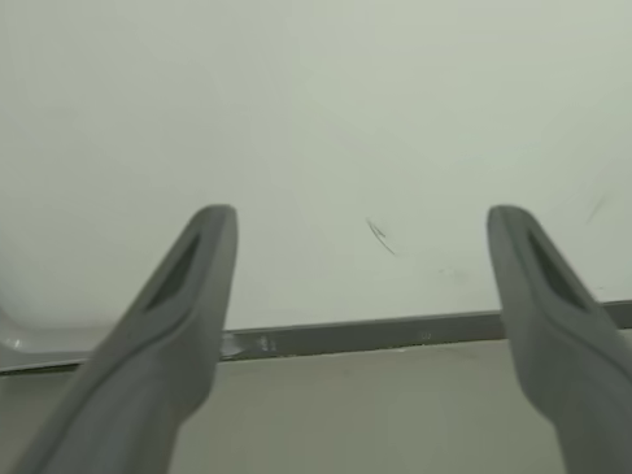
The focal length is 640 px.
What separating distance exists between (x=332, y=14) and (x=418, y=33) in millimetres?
93

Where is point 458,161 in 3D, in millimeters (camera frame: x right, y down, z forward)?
(170, -90, 731)

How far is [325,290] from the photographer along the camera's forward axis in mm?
840

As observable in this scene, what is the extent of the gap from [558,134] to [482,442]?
371 mm

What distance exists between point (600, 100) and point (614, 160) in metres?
0.083

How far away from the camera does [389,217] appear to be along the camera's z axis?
776mm

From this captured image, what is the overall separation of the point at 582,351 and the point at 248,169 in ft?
2.240

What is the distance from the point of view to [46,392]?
863 mm

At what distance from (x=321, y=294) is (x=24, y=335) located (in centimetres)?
37.8

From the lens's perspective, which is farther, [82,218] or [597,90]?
[82,218]

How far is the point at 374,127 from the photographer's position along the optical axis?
2.332 ft

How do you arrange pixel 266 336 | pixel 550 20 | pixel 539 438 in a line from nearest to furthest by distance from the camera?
pixel 550 20
pixel 539 438
pixel 266 336

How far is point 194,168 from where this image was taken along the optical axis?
2.446 ft

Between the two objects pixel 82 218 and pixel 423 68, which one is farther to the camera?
pixel 82 218

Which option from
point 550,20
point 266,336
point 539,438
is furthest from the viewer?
point 266,336

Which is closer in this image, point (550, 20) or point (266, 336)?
point (550, 20)

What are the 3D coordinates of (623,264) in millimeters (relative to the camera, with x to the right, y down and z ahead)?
(409, 37, 807)

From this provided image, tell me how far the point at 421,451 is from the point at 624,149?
0.428m

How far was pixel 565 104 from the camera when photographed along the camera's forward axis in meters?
0.687

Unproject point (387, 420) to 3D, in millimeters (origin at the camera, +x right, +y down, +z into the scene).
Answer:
(88, 221, 779)

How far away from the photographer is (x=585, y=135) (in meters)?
0.706

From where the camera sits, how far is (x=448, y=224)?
779 millimetres

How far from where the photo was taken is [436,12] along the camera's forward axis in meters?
0.637
